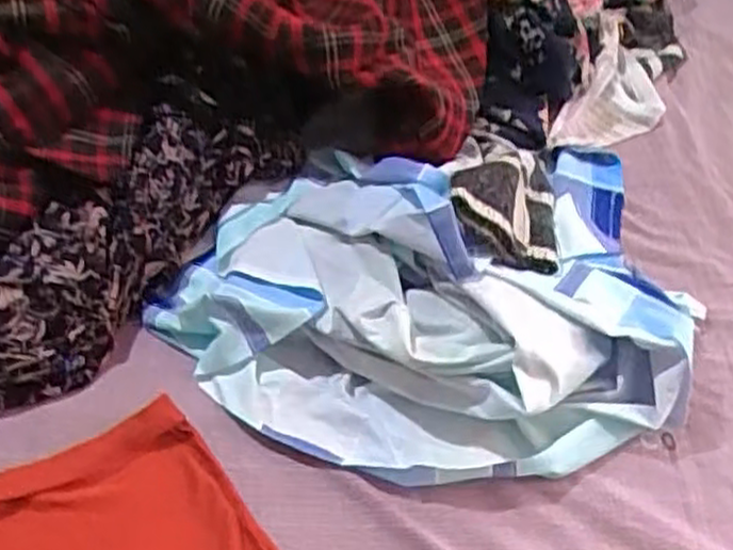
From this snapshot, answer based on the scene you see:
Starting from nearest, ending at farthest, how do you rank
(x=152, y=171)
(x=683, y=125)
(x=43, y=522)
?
(x=43, y=522), (x=152, y=171), (x=683, y=125)

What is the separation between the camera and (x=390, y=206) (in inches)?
26.24

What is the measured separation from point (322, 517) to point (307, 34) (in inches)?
14.74

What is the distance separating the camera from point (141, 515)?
55.2cm

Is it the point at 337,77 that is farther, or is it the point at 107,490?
the point at 337,77

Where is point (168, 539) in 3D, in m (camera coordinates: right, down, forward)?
(-0.129, 0.172, 0.543)

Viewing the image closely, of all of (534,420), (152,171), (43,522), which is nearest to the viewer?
(43,522)

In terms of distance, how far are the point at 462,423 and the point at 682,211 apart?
350 millimetres

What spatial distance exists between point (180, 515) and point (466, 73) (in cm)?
46.7

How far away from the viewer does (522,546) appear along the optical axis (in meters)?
0.553

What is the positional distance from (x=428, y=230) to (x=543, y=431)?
0.167 m

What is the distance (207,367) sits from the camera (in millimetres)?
638

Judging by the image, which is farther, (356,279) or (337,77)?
(337,77)

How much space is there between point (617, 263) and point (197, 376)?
344 mm

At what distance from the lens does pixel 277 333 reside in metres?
0.624

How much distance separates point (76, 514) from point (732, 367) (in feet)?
1.668

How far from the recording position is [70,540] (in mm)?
536

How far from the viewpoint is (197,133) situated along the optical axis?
718 mm

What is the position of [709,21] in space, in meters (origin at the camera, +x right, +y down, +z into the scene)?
(0.424, -0.314, 1.057)

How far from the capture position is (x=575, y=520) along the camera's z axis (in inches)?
22.40

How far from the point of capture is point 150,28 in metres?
0.721

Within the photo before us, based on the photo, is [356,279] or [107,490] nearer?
[107,490]

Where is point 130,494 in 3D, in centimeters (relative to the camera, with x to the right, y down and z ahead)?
(-15.9, 14.7, 55.9)
